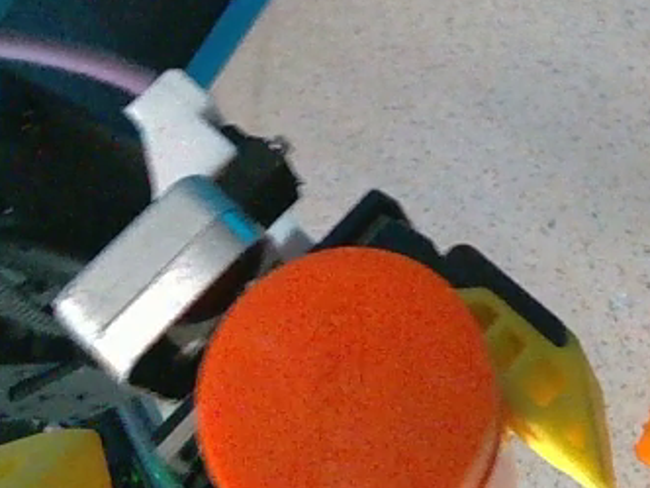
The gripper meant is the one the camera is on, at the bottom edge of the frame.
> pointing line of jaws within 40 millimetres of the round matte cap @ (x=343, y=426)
Yes.
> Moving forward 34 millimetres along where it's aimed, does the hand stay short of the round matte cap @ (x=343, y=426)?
No.
